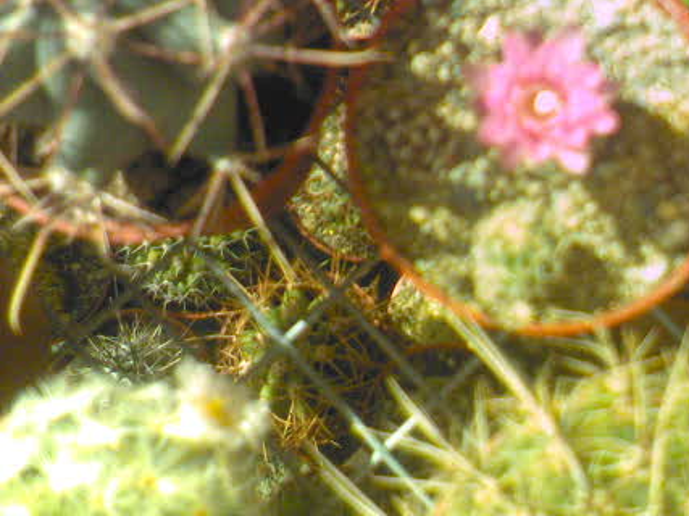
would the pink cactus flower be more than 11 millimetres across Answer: yes
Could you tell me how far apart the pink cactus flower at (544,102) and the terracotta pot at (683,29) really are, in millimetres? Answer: roughly 37 millimetres
